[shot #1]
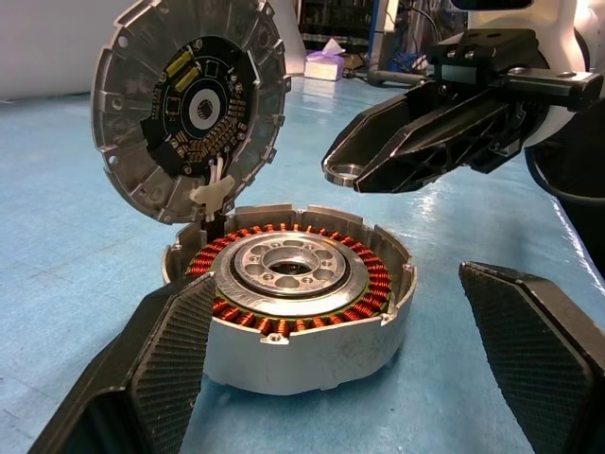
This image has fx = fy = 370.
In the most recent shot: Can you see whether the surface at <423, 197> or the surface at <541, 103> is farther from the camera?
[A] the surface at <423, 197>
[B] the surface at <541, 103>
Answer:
[A]
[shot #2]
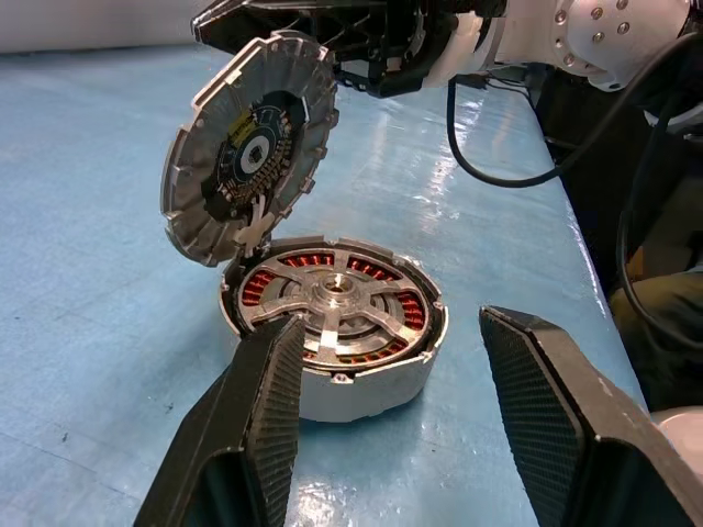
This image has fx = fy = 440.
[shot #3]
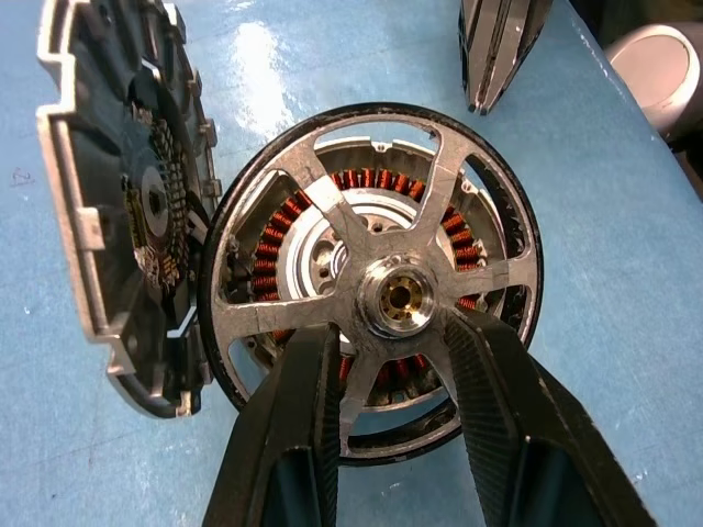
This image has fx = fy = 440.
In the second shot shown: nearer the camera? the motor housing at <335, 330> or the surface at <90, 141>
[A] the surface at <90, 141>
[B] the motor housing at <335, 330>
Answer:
[B]
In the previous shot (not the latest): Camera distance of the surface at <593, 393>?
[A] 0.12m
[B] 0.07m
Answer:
[B]
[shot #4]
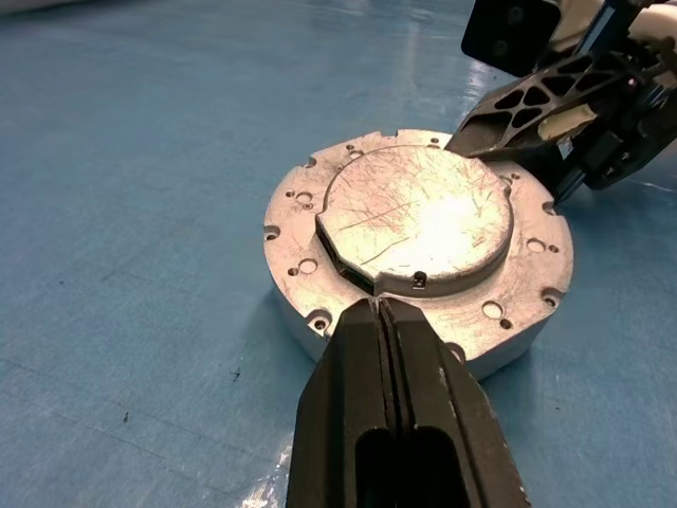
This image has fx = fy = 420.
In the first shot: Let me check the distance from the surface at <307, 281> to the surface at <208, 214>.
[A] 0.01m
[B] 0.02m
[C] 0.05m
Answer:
[C]
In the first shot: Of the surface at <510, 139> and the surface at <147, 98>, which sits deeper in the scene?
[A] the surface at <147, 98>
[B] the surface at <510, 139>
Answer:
[B]
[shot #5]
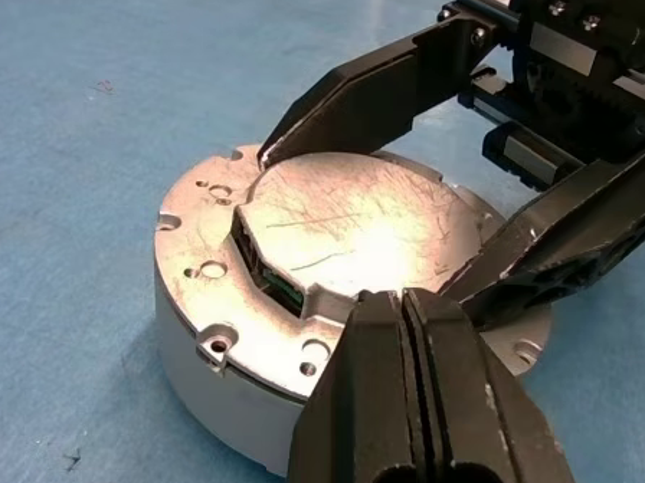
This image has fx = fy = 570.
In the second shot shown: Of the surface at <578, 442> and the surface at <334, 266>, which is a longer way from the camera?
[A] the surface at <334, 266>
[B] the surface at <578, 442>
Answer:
[A]
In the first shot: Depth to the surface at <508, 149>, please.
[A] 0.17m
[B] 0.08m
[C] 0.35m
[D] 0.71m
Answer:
[A]
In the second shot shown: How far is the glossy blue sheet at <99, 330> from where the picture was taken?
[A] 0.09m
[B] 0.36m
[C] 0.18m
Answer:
[C]
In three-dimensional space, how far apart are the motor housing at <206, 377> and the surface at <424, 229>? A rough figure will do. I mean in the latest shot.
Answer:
0.05m.
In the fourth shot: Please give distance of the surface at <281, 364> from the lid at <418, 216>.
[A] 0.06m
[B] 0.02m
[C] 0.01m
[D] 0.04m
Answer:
[A]
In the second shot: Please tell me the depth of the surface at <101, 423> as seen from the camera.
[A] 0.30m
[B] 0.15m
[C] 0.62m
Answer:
[B]
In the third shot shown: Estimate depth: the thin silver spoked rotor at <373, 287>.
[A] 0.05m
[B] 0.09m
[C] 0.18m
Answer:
[B]
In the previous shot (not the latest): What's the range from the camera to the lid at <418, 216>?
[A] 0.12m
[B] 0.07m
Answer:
[A]
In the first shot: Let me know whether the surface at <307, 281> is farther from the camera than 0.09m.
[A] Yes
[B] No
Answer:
[A]
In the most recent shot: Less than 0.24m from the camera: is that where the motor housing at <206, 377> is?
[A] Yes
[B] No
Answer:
[A]
